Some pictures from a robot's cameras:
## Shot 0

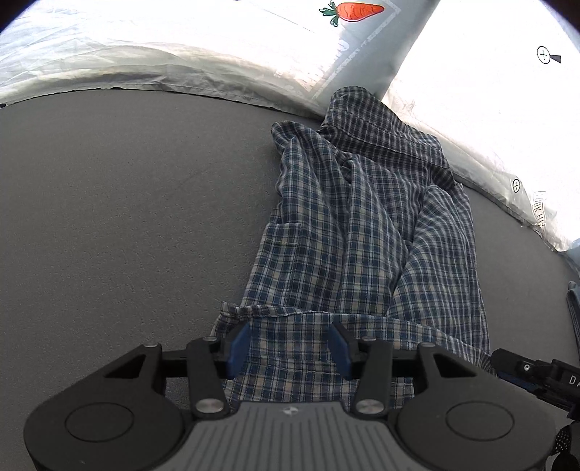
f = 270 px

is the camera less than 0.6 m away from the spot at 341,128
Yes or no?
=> Yes.
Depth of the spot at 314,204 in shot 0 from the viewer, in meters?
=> 0.208
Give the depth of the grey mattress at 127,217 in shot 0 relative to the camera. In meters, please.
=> 0.185
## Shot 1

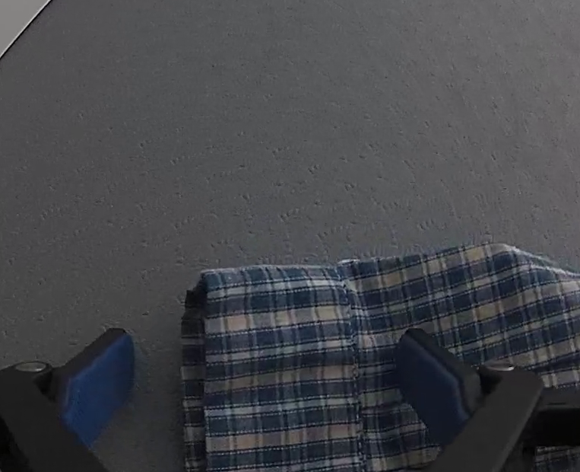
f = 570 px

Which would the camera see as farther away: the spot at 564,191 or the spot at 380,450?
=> spot at 564,191
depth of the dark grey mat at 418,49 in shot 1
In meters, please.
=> 0.197
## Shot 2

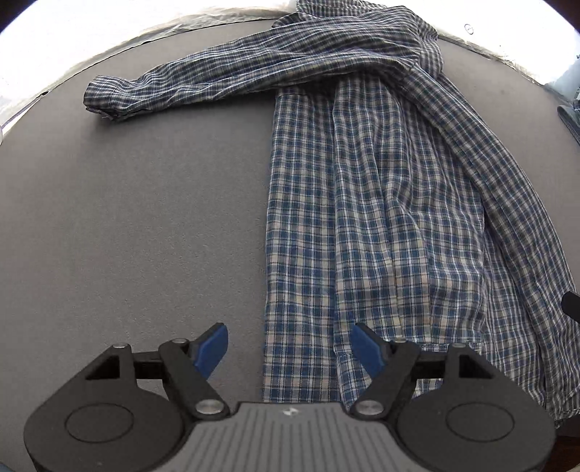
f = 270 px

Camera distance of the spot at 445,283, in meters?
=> 0.178
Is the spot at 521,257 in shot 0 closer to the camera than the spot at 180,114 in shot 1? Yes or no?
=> No.
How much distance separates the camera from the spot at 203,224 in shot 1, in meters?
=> 0.164
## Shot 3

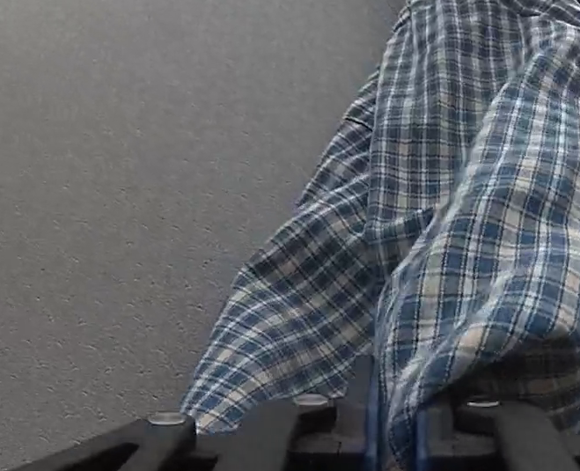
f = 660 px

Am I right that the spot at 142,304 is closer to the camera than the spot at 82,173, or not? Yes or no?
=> Yes.
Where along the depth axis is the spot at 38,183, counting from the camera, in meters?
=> 0.266
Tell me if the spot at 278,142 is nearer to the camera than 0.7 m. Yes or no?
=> Yes.
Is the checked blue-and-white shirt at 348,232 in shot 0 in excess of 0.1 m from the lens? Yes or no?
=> Yes.
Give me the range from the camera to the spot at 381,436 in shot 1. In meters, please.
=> 0.134
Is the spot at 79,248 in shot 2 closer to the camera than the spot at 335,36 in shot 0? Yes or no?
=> Yes.
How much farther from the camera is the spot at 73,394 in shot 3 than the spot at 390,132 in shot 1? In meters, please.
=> 0.027
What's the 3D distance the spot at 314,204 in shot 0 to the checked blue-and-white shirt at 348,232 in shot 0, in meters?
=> 0.034
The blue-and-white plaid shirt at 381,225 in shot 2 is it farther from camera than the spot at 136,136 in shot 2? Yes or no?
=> No.
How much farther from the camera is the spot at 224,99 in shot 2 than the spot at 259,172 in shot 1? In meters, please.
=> 0.089
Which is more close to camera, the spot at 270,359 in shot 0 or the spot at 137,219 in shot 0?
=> spot at 270,359 in shot 0
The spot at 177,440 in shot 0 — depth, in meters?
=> 0.046
